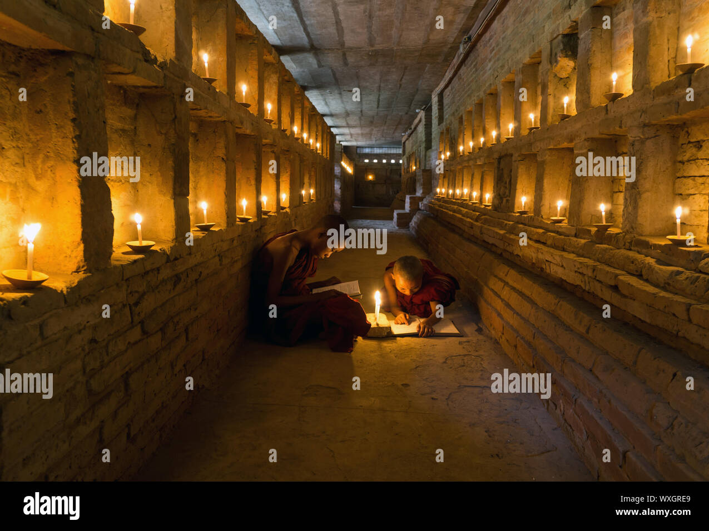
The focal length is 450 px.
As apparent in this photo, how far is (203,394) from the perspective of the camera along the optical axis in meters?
4.47

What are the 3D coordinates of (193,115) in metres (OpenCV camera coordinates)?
(-1.77, -1.66, 4.95)

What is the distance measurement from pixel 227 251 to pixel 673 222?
15.4 feet

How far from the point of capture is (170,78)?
12.6 feet

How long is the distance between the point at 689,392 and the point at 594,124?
3.15 meters

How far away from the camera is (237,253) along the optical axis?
586 centimetres

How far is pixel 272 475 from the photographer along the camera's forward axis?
3.25 m

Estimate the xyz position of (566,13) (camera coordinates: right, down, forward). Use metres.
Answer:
(2.69, -3.20, 5.67)

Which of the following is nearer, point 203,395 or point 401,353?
point 203,395

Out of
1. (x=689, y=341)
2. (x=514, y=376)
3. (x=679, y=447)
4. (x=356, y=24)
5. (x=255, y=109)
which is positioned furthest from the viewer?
(x=356, y=24)

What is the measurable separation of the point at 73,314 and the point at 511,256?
6047 millimetres

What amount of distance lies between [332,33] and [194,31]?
5.98 metres

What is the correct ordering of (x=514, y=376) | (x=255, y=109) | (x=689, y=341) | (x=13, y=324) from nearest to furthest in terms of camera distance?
1. (x=13, y=324)
2. (x=689, y=341)
3. (x=514, y=376)
4. (x=255, y=109)

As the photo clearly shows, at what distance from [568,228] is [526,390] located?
78.8 inches

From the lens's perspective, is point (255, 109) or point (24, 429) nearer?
point (24, 429)

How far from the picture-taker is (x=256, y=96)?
682cm

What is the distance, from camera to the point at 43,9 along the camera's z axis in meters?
2.26

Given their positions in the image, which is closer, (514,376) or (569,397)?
(569,397)

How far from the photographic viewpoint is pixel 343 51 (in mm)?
11752

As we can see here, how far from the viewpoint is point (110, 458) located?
2.87 meters

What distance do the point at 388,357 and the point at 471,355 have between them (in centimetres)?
106

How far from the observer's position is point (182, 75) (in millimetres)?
4052

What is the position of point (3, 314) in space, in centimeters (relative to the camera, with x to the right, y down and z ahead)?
(-157, 22, 201)
